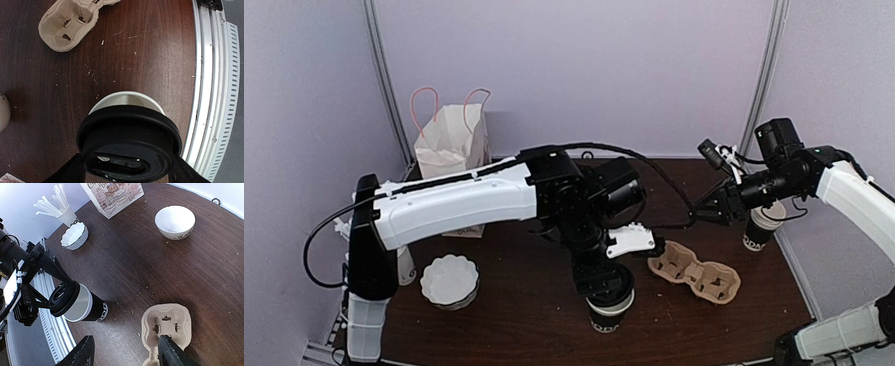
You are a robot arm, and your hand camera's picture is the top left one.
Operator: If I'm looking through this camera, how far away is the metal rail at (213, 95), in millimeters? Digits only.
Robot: 225
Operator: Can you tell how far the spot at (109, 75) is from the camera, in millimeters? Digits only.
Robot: 230
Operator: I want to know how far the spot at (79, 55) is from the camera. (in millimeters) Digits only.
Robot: 228
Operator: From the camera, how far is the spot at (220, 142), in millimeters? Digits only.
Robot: 234
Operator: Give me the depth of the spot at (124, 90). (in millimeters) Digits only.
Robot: 232
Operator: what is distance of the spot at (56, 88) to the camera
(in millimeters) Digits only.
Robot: 236
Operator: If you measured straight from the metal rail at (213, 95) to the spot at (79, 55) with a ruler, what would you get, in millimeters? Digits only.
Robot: 284
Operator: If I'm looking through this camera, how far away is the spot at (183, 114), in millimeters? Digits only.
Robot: 233
